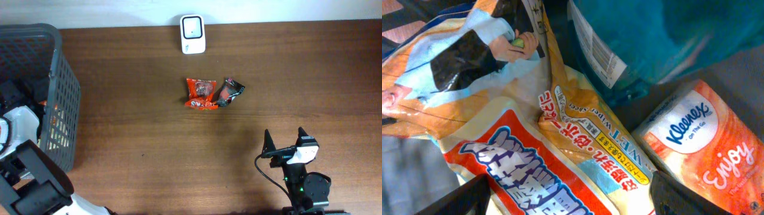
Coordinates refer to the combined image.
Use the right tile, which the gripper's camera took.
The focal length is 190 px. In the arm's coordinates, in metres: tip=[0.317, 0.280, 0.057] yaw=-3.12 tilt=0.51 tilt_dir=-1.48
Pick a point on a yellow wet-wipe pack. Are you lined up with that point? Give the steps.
Yellow wet-wipe pack: pixel (590, 161)
Going straight down, the gripper lands at: (571, 176)
Error right in the image ≈ 0.009 m
Error up in the image ≈ 0.008 m
Image right, in the arm's axes = (cos(yaw), sin(yaw)) = (cos(-3.12), sin(-3.12)) = (-1.000, -0.022)
Image up, in the arm's axes = (-sin(yaw), cos(yaw)) = (0.022, -1.000)
Move = error right × image right + error up × image up = 0.009 × (-1.000, -0.022) + 0.008 × (0.022, -1.000) = (-0.009, -0.008) m
Target = tip + move = (0.317, 0.280) + (-0.009, -0.008) = (0.308, 0.272) m
Distance to move = √((-0.009)² + (-0.008)²) = 0.012 m
Lined up (within 0.02 m)? 0.012 < 0.02, so yes
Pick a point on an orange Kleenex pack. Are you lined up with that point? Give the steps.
Orange Kleenex pack: pixel (705, 143)
Going straight down, the gripper lands at: (571, 176)
Error right in the image ≈ 0.070 m
Error up in the image ≈ 0.016 m
Image right, in the arm's axes = (cos(yaw), sin(yaw)) = (cos(-3.12), sin(-3.12)) = (-1.000, -0.022)
Image up, in the arm's axes = (-sin(yaw), cos(yaw)) = (0.022, -1.000)
Move = error right × image right + error up × image up = 0.070 × (-1.000, -0.022) + 0.016 × (0.022, -1.000) = (-0.070, -0.018) m
Target = tip + move = (0.317, 0.280) + (-0.070, -0.018) = (0.247, 0.262) m
Distance to move = √((-0.070)² + (-0.018)²) = 0.072 m
Lined up (within 0.02 m)? 0.072 ≥ 0.02, so no
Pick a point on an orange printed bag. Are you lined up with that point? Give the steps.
Orange printed bag: pixel (460, 59)
Going straight down, the gripper lands at: (571, 176)
Error right in the image ≈ -0.038 m
Error up in the image ≈ 0.049 m
Image right, in the arm's axes = (cos(yaw), sin(yaw)) = (cos(-3.12), sin(-3.12)) = (-1.000, -0.022)
Image up, in the arm's axes = (-sin(yaw), cos(yaw)) = (0.022, -1.000)
Move = error right × image right + error up × image up = -0.038 × (-1.000, -0.022) + 0.049 × (0.022, -1.000) = (0.039, -0.048) m
Target = tip + move = (0.317, 0.280) + (0.039, -0.048) = (0.356, 0.232) m
Distance to move = √(0.039² + (-0.048)²) = 0.062 m
Lined up (within 0.02 m)? 0.062 ≥ 0.02, so no
